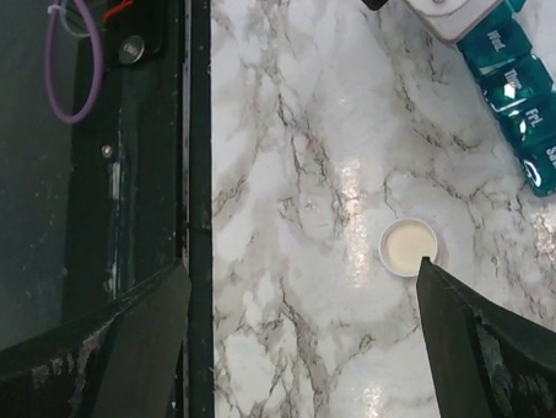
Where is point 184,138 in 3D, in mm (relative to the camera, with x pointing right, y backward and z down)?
(-83, -443, -63)

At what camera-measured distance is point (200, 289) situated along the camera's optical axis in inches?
15.80

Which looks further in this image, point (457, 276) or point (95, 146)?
point (95, 146)

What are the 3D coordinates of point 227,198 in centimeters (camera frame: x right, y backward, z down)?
(-4.1, -40.2, -0.8)

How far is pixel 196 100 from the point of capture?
44.4cm

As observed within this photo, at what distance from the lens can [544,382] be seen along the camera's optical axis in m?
0.063

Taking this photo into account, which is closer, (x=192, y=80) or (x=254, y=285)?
(x=254, y=285)

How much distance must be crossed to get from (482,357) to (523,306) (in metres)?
0.231

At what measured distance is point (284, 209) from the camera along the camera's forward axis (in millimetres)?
376

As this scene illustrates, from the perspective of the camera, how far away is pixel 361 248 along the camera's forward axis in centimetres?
34.2

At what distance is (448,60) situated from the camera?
0.341 metres

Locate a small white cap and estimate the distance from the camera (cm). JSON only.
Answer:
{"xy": [408, 247], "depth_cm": 32.6}

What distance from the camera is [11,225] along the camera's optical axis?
50.8 cm

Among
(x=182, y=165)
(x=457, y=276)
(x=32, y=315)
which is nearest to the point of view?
(x=457, y=276)

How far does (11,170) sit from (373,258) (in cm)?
40.1

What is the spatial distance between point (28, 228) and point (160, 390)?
429 millimetres

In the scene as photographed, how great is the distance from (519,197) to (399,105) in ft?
0.358

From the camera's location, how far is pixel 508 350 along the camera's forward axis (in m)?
0.078
